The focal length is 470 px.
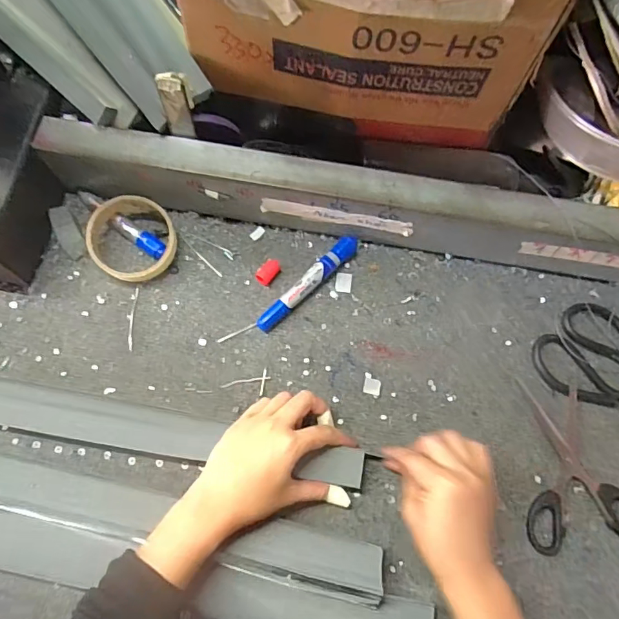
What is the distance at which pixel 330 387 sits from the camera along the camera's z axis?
0.471 m

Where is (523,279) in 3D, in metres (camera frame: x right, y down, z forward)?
(0.231, -0.033, 0.513)

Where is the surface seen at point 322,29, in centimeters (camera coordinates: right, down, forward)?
(1.0, -22.7, 38.3)

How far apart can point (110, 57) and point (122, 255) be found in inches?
7.51

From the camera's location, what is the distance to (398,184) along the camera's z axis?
17.86 inches

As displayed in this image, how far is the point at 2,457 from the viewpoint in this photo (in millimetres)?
429

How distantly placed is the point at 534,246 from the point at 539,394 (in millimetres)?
148

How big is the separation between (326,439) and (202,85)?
0.354 m

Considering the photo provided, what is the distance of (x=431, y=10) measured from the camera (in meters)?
0.350

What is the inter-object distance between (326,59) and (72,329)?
35.8 cm

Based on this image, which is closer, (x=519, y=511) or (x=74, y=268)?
(x=519, y=511)

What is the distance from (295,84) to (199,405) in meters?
0.322

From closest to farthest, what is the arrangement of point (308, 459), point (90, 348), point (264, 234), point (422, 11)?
point (422, 11), point (308, 459), point (90, 348), point (264, 234)

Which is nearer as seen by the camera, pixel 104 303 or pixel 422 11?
pixel 422 11

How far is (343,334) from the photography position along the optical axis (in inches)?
19.34

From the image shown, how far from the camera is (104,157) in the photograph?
1.496 feet

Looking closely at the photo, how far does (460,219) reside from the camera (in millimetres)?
459

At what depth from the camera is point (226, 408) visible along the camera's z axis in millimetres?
459

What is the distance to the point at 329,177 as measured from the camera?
0.453 metres

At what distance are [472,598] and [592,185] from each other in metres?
0.408

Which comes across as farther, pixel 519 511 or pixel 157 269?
pixel 157 269

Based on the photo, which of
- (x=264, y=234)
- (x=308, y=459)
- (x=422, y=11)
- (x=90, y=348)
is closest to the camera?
(x=422, y=11)

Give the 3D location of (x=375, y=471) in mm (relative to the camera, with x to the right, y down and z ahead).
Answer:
(63, 154, 448)
